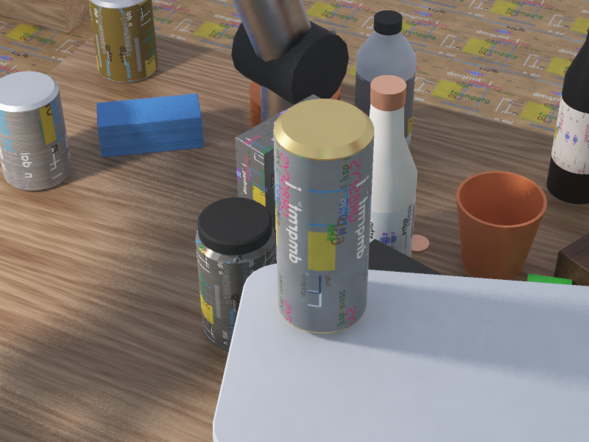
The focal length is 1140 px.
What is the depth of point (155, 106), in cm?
127.3
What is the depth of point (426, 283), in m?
0.695
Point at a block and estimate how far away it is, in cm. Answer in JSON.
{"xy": [149, 125], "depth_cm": 125.3}
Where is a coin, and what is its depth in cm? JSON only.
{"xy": [420, 243], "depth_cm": 115.2}
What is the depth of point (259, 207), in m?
0.990
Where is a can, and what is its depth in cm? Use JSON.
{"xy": [32, 132], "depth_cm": 117.3}
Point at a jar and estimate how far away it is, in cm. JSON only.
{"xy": [230, 260], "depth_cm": 96.5}
